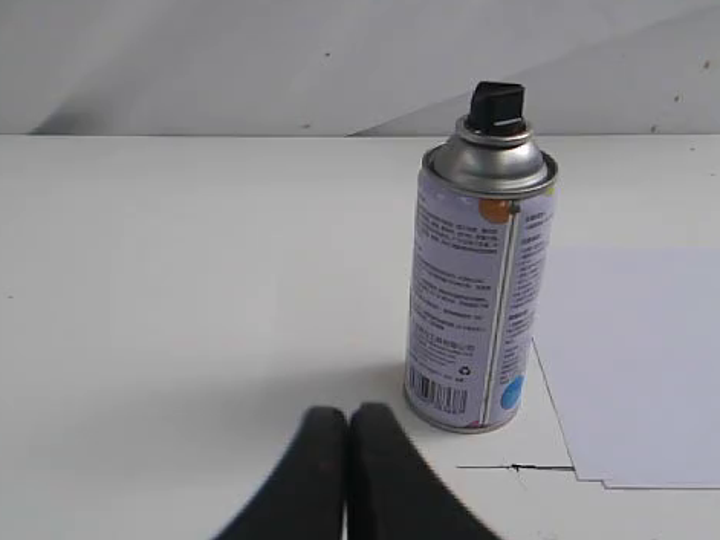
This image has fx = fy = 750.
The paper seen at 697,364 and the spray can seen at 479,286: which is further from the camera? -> When the paper seen at 697,364 and the spray can seen at 479,286 are compared by camera distance, the farther is the paper.
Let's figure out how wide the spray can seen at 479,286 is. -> In reality, the spray can seen at 479,286 is 5.7 cm wide.
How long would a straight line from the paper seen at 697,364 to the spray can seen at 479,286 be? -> Taking depth into account, the paper seen at 697,364 and the spray can seen at 479,286 are 17.2 cm apart.
